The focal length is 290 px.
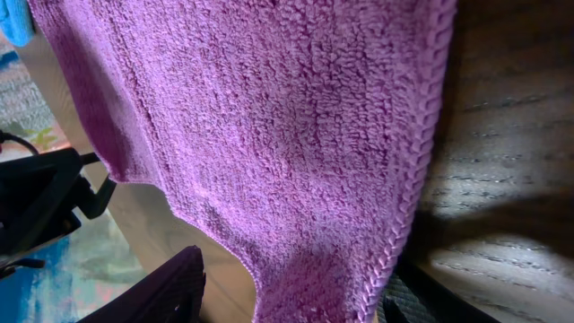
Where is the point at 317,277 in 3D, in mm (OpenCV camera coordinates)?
(11, 40, 99)

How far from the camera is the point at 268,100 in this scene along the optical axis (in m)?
0.09

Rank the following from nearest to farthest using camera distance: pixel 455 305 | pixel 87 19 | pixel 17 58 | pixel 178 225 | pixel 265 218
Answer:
pixel 455 305, pixel 265 218, pixel 87 19, pixel 178 225, pixel 17 58

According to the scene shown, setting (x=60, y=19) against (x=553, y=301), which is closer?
(x=553, y=301)

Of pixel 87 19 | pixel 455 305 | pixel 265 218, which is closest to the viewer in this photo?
pixel 455 305

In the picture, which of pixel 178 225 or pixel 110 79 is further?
pixel 178 225

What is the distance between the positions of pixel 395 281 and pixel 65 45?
27.3 centimetres

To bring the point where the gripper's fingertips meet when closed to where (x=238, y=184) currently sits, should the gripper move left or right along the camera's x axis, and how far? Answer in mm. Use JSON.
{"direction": "left", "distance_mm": 21}

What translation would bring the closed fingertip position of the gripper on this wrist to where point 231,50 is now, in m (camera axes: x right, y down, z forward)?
(-0.017, -0.071, 0.001)

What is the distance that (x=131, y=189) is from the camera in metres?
0.38

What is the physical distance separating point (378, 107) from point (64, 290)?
1.27 m

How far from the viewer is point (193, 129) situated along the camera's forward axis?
145mm

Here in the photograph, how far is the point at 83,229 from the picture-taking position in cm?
101.9

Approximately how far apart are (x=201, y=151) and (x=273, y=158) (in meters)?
0.06

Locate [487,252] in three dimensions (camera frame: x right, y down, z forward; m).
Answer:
(0.048, 0.022, 0.068)

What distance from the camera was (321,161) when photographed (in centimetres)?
8.7

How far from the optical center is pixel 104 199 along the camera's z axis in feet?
0.91

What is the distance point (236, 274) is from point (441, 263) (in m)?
0.17

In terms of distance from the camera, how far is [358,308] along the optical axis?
81 millimetres

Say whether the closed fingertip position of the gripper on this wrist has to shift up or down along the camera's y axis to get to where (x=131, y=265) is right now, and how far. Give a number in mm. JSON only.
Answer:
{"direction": "down", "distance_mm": 351}

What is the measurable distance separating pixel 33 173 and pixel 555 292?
0.883 ft

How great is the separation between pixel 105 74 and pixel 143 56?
0.08 meters

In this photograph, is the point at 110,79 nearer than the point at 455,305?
No

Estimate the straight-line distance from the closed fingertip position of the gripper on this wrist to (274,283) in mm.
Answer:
33

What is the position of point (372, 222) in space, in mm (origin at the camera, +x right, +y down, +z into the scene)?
(24, 17, 79)

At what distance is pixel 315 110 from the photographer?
0.08 meters

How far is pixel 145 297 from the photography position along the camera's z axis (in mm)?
60
